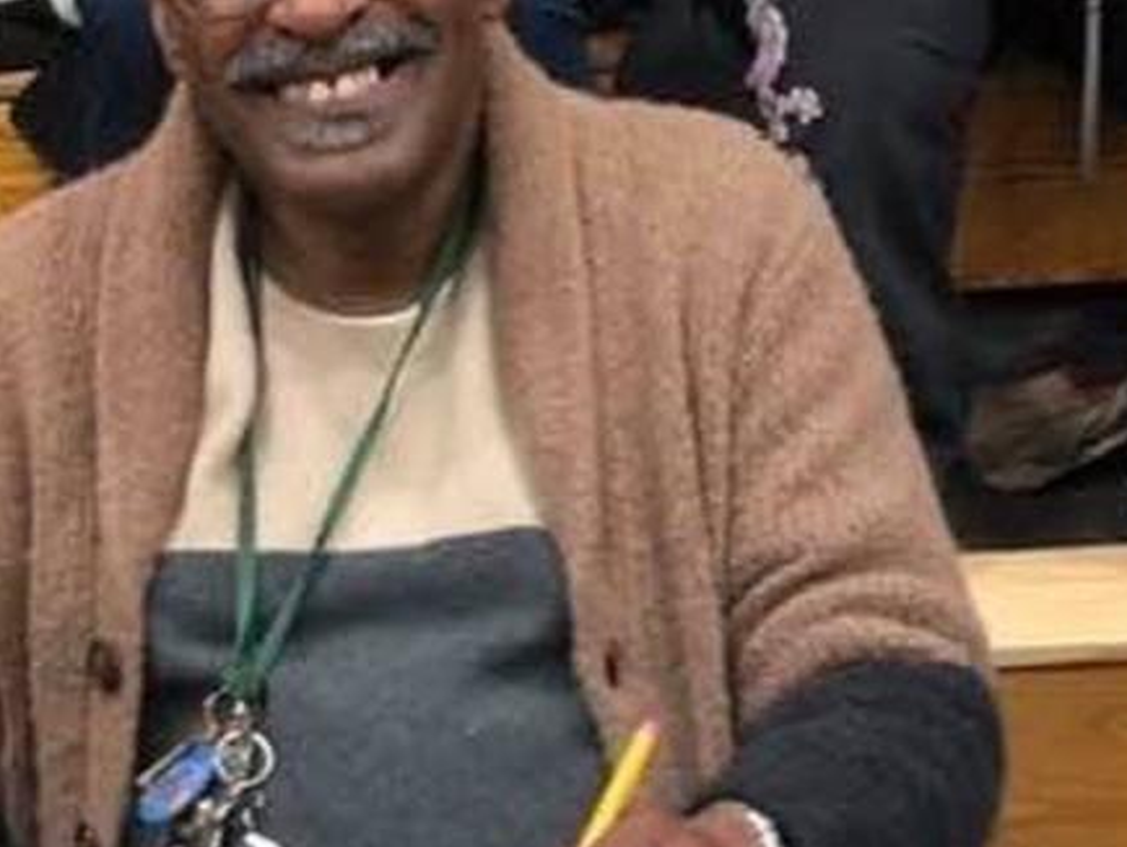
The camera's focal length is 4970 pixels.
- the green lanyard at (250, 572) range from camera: 2.541m.
